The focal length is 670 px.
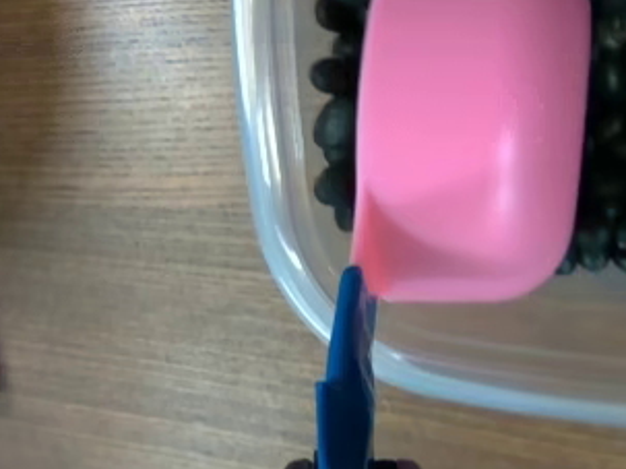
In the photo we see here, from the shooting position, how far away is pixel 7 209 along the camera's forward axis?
25.7 cm

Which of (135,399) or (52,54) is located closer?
(52,54)

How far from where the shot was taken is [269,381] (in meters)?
0.236

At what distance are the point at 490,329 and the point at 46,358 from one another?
176 mm

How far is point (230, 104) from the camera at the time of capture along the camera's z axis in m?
0.211

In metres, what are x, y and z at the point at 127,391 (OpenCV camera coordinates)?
(-0.071, 0.060, 0.261)

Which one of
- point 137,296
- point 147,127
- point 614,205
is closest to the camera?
point 614,205

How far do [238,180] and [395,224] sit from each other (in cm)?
11.2

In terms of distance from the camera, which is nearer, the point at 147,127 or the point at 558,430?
the point at 558,430

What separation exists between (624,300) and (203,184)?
13.4 centimetres

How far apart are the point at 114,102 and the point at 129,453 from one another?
5.45 inches

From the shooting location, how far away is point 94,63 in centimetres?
22.5

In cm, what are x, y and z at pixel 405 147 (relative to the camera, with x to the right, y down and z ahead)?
(1.6, -1.5, 11.3)

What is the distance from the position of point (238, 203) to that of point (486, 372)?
11.4 centimetres

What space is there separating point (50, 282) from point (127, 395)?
52mm

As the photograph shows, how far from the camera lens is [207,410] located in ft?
0.819

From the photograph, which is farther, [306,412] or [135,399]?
[135,399]

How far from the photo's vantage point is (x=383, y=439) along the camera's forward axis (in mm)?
226

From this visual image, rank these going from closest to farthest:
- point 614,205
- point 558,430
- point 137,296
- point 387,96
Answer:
point 387,96, point 614,205, point 558,430, point 137,296

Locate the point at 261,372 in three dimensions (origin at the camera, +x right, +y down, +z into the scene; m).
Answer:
(-0.018, 0.049, 0.236)

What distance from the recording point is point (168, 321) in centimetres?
24.4

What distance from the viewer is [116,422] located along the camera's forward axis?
0.268m

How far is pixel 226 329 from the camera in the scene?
9.29 inches
